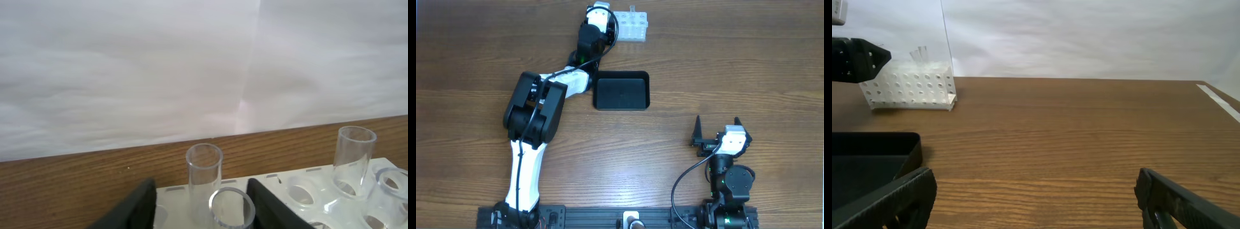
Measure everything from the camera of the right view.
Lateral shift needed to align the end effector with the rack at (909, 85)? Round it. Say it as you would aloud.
twenty-seven centimetres to the left
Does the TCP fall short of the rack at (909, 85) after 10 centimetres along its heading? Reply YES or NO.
YES
